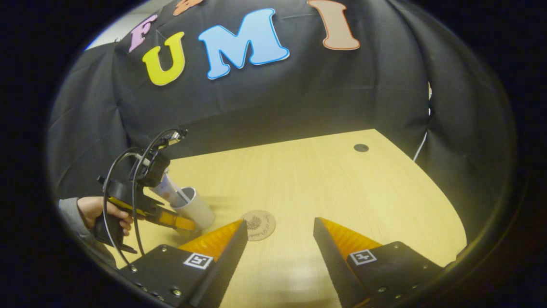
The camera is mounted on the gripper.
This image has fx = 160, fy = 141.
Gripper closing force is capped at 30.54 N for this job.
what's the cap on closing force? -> 30.54 N
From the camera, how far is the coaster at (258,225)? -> 332 millimeters
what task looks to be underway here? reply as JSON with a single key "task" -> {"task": "moving a cup with a hand-held gripper, likely onto the round coaster"}
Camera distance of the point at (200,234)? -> 321 millimeters
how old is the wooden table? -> Can't tell from the photo.
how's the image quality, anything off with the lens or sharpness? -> It's a fisheye view with dark corners, slightly soft, with some motion blur around the gripper on the left.
